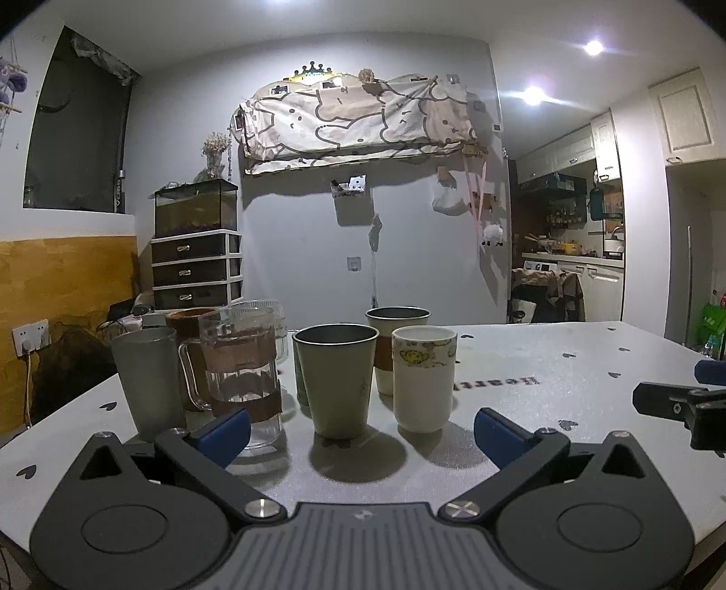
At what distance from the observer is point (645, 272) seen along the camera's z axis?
1.45m

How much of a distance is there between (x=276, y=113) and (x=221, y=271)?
69.6 cm

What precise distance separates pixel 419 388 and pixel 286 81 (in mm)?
1438

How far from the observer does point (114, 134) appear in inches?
42.38

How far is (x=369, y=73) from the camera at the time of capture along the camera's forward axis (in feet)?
3.50

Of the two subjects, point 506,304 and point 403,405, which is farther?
point 506,304

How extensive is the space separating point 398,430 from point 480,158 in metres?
1.26

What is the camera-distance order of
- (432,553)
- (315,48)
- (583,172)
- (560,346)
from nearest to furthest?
(432,553), (560,346), (315,48), (583,172)

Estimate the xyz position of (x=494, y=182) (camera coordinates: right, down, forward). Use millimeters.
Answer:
(546, -617, 1232)

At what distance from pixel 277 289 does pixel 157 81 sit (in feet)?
4.23

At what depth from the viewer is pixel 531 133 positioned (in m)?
2.21

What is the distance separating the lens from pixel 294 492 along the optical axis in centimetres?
24.2

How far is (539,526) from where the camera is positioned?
0.05 metres

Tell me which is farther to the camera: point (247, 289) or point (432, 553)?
point (247, 289)

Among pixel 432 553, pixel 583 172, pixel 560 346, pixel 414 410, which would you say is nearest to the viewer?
pixel 432 553

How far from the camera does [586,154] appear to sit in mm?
1885

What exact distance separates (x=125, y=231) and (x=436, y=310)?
4.651 ft

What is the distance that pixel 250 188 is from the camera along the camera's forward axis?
49.11 inches

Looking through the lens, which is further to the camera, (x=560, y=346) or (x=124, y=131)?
(x=124, y=131)

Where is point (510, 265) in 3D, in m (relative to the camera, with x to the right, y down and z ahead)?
(0.628, -0.278, 1.322)

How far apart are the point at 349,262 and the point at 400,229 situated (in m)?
0.24

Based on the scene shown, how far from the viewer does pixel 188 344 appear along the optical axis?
325 millimetres

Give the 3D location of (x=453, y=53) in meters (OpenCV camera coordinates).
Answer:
(0.408, -1.243, 1.097)
